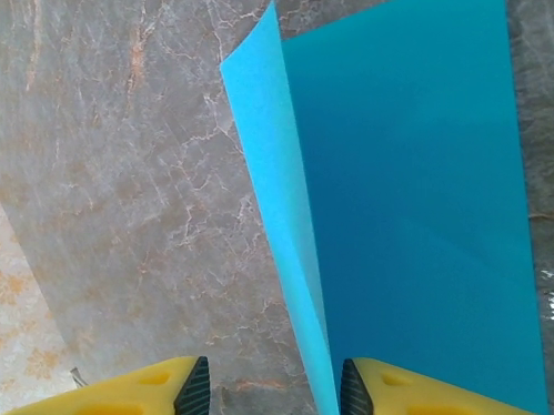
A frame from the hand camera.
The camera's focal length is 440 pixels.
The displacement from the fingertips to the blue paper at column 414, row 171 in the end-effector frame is 4 cm to the right, 3 cm up and 3 cm forward.
